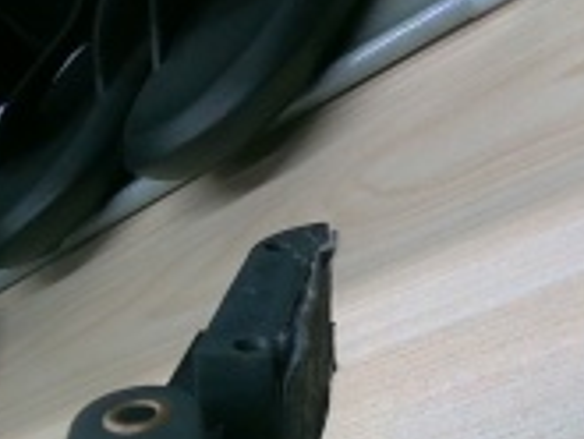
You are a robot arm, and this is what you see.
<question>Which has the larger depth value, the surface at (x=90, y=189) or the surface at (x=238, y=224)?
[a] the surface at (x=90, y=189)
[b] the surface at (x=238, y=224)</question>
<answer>a</answer>
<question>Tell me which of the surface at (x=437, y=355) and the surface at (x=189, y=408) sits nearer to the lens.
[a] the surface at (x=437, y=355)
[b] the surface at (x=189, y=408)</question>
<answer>b</answer>
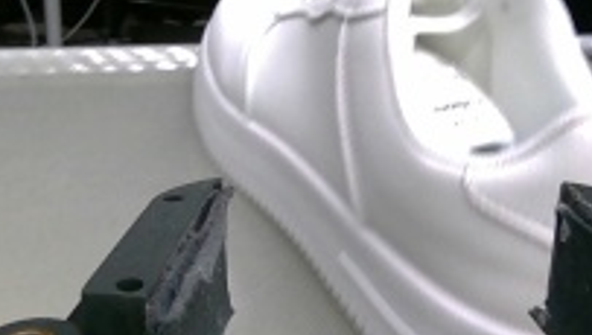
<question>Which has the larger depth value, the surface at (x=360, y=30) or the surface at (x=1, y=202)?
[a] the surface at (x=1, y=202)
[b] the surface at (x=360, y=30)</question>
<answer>a</answer>
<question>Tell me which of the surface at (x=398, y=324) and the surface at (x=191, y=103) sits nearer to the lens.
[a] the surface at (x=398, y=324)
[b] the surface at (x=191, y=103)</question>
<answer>a</answer>
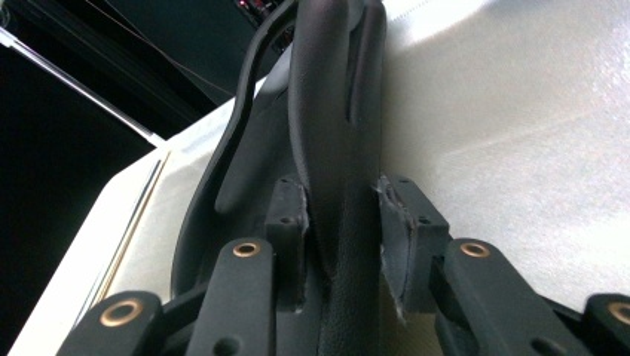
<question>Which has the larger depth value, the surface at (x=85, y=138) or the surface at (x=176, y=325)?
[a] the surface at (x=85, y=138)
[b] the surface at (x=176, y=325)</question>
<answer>a</answer>
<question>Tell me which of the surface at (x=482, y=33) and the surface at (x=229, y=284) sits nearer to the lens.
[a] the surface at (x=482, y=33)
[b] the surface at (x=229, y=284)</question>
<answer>b</answer>
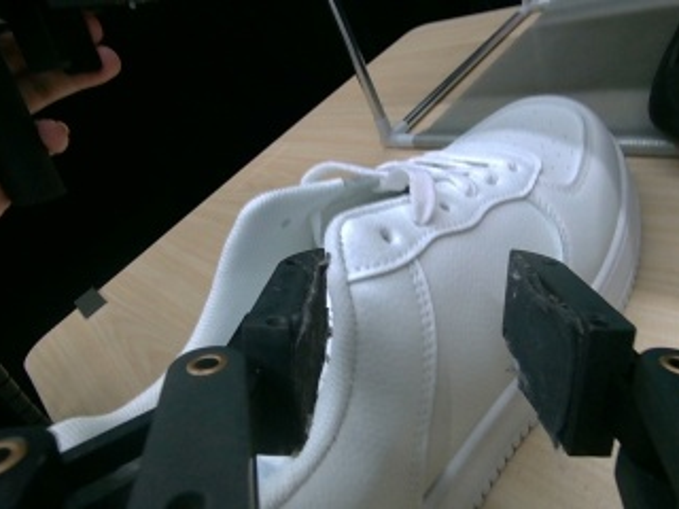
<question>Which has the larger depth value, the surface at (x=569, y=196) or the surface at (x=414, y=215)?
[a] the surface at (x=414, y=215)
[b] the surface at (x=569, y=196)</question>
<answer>b</answer>
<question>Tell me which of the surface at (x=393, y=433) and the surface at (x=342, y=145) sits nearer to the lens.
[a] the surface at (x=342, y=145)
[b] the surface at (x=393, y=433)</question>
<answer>b</answer>
